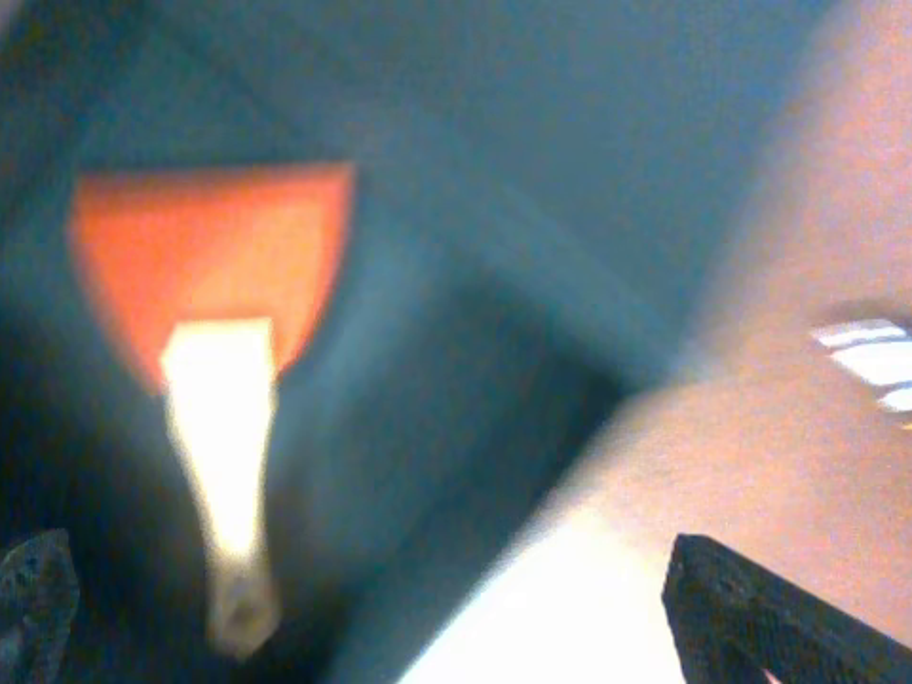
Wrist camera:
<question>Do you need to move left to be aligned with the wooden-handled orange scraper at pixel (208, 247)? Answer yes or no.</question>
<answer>yes</answer>
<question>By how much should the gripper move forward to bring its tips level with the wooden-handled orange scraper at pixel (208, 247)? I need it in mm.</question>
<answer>154 millimetres</answer>
